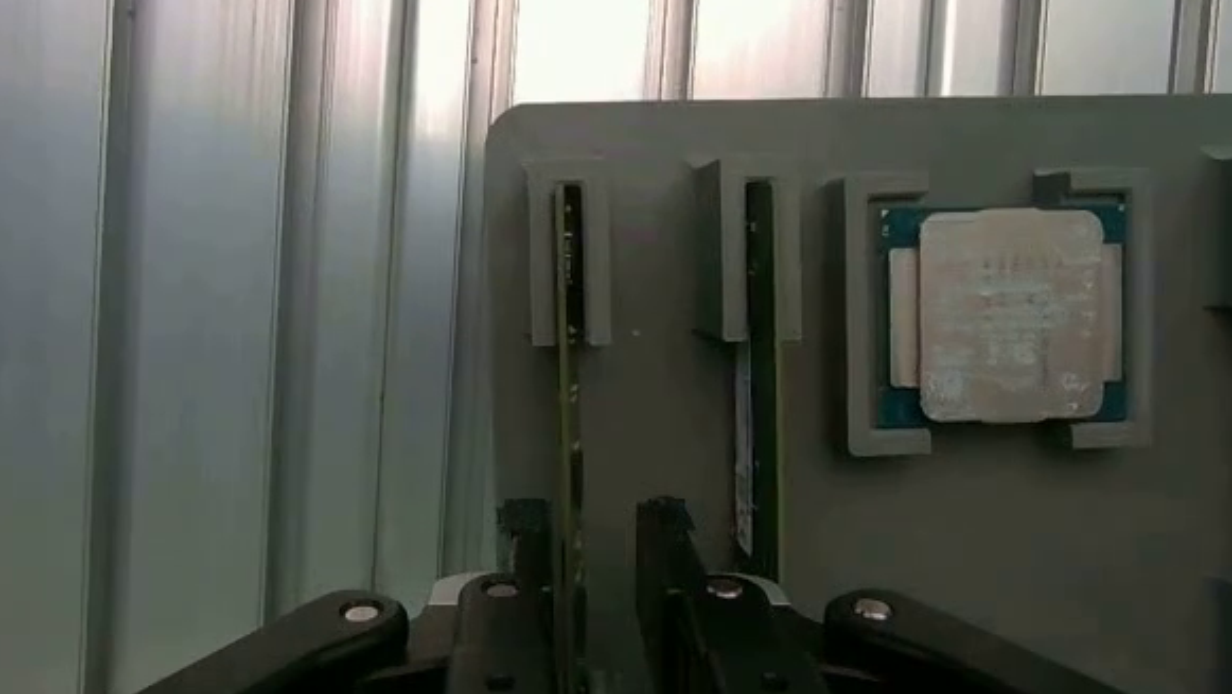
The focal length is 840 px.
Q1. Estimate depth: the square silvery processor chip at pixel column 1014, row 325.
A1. 6.7 inches.

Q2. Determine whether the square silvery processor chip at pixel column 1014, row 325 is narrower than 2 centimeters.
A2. No.

